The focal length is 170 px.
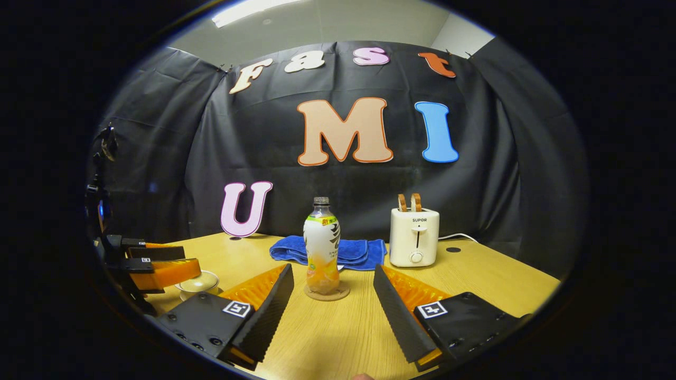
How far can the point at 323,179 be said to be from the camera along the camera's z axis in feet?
2.33

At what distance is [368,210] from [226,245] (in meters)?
0.64

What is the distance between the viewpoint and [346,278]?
0.38 m

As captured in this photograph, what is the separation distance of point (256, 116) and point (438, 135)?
934 millimetres

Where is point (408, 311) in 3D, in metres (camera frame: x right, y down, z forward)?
(0.040, 0.077, 0.067)

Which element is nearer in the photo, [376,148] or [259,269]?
[259,269]

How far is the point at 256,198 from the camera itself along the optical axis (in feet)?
2.50

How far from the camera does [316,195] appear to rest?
28.77 inches

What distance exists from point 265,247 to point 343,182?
441 mm

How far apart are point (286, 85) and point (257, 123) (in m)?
0.29

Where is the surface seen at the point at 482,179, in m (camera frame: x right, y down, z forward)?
(0.716, -0.087, 0.610)

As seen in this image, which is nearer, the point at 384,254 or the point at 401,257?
the point at 401,257

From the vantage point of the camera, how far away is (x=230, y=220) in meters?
0.73

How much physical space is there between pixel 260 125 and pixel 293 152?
28.8 centimetres

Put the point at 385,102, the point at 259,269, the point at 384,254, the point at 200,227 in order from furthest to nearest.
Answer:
the point at 200,227, the point at 385,102, the point at 384,254, the point at 259,269

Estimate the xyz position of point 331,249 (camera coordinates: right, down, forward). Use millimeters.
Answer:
(-15, 111, 283)

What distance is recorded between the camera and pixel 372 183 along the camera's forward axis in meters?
0.69

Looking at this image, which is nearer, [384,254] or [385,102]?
[384,254]

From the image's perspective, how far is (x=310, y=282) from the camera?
0.974 feet

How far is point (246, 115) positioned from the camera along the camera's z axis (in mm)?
763

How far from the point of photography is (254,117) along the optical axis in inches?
29.51

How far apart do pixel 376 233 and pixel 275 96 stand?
0.94 meters

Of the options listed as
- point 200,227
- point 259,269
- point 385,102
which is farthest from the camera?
point 200,227
